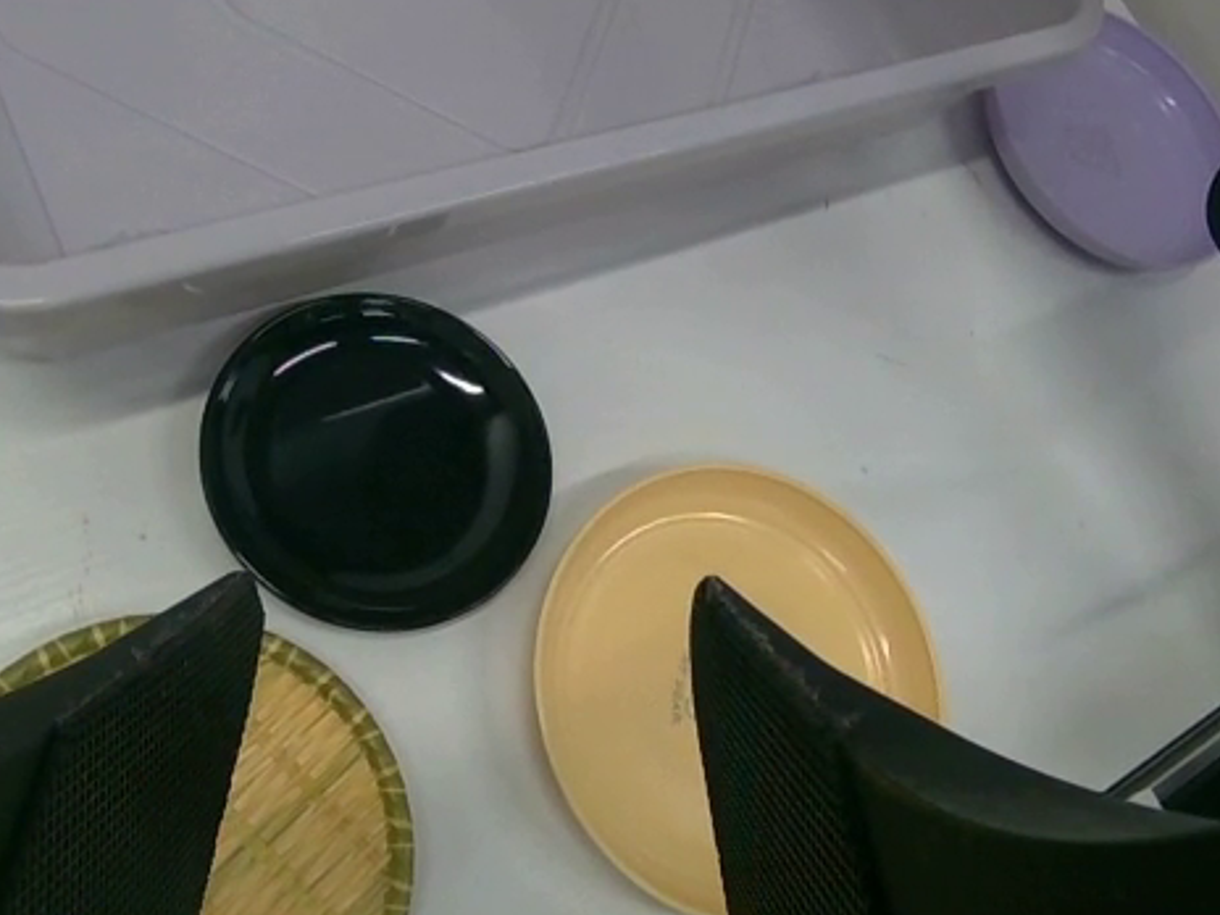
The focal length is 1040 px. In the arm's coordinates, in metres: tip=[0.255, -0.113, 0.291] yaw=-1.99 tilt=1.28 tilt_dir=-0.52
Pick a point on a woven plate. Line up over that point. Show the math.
Woven plate: pixel (308, 892)
Going straight down, the gripper lands at: (279, 773)
Offset right in the image ≈ 0.014 m
Offset up in the image ≈ -0.042 m
Image right, in the arm's axes = (cos(yaw), sin(yaw)) = (cos(-1.99), sin(-1.99)) = (-0.407, -0.913)
Image up, in the arm's axes = (-sin(yaw), cos(yaw)) = (0.913, -0.407)
Move = offset right × image right + offset up × image up = 0.014 × (-0.407, -0.913) + (-0.042) × (0.913, -0.407) = (-0.044, 0.004) m
Goal = tip + move = (0.255, -0.113) + (-0.044, 0.004) = (0.211, -0.109) m
Distance to move = √((-0.044)² + 0.004²) = 0.044 m
Already lined up (within 0.02 m)? 0.044 ≥ 0.02, so no
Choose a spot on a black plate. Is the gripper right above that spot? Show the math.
Black plate: pixel (372, 437)
Going straight down, the gripper lands at: (279, 773)
Offset right in the image ≈ 0.027 m
Offset up in the image ≈ 0.140 m
Image right, in the arm's axes = (cos(yaw), sin(yaw)) = (cos(-1.99), sin(-1.99)) = (-0.407, -0.913)
Image up, in the arm's axes = (-sin(yaw), cos(yaw)) = (0.913, -0.407)
Move = offset right × image right + offset up × image up = 0.027 × (-0.407, -0.913) + 0.140 × (0.913, -0.407) = (0.117, -0.082) m
Goal = tip + move = (0.255, -0.113) + (0.117, -0.082) = (0.372, -0.195) m
Distance to move = √(0.117² + (-0.082)²) = 0.143 m
Lined up (within 0.02 m)? 0.143 ≥ 0.02, so no
